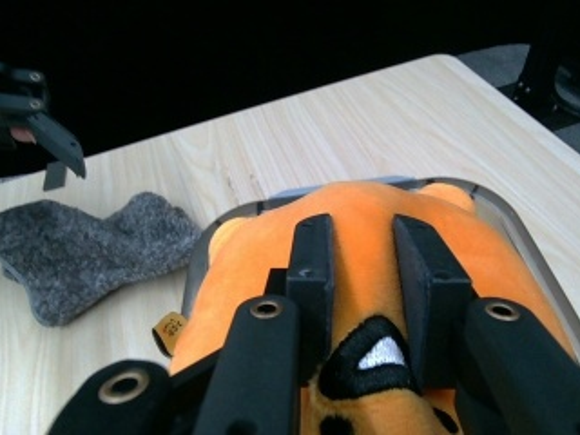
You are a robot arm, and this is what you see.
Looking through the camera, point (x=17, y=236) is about thirty-two centimetres away.
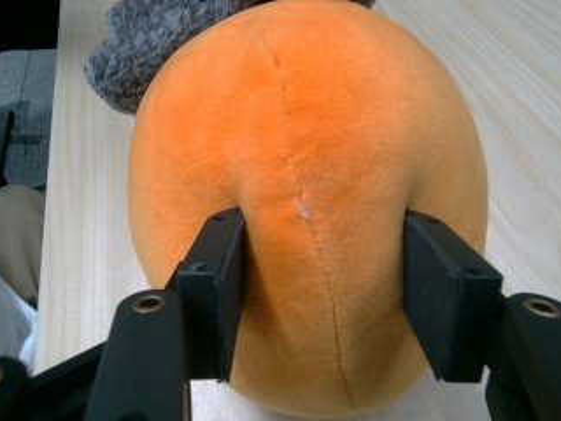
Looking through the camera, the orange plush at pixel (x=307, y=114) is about nine centimetres away.
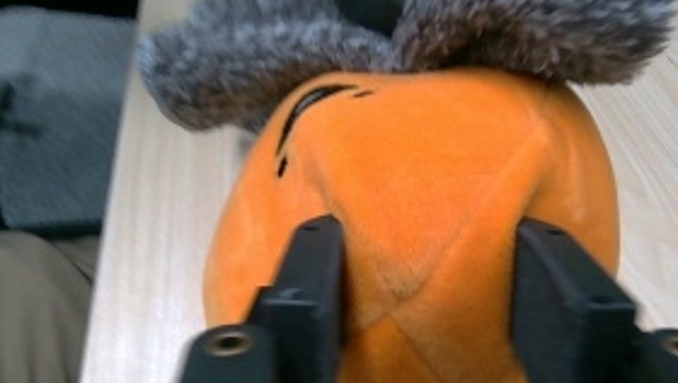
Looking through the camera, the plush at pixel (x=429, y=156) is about ten centimetres away.
